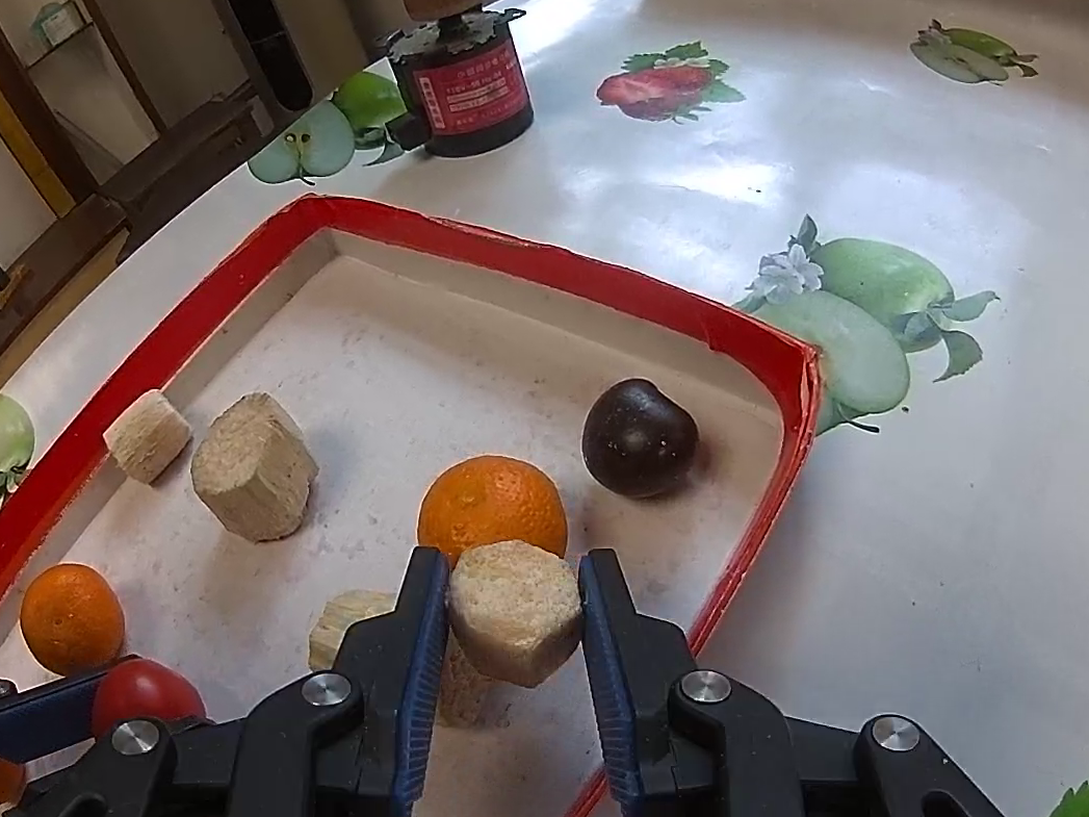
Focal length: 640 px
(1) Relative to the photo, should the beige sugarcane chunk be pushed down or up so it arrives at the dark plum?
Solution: up
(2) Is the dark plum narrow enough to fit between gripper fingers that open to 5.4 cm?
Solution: Yes
